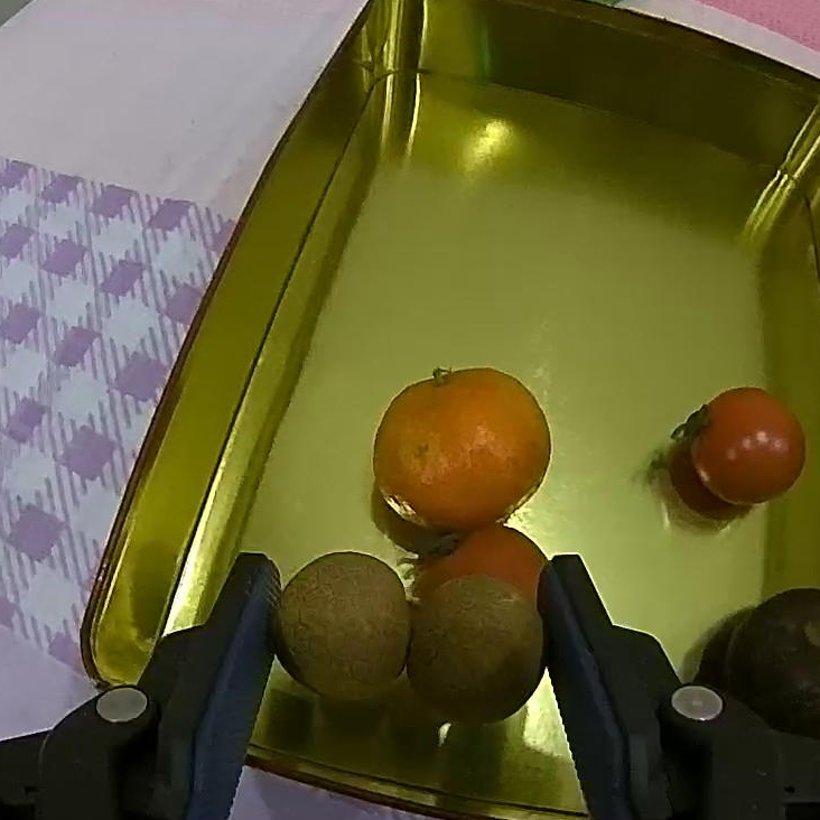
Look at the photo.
Query: Once the image is turned upside down by a half-turn rotation, is the dark round fruit @ (x=797, y=658) on the left or right of the large orange @ (x=460, y=449)?
Result: left
Query: To make the centring error on the red tomato @ (x=747, y=445) worse, should the camera be rotated left or right?
Result: left
Query: Were this image turned on its side clockwise, would the large orange @ (x=460, y=449) be shown above or below the red tomato @ (x=747, y=445)?
Result: above
Query: If the items were numbered upward starting from the bottom of the picture, which of the red tomato @ (x=747, y=445) or the dark round fruit @ (x=797, y=658) gets the larger number?
Result: the red tomato
Query: Trimming the image from the top edge downward, which of the large orange @ (x=460, y=449) or the dark round fruit @ (x=797, y=658) stays visible longer?
Result: the dark round fruit
